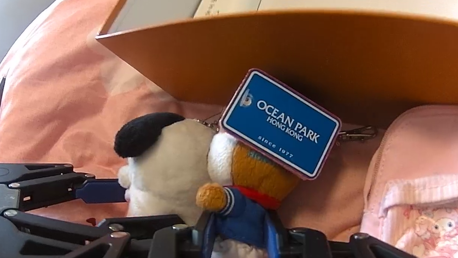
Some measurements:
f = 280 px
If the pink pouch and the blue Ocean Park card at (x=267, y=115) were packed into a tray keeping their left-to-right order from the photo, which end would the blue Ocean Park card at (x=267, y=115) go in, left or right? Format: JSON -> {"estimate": "left"}
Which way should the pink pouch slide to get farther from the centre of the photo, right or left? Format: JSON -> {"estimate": "right"}
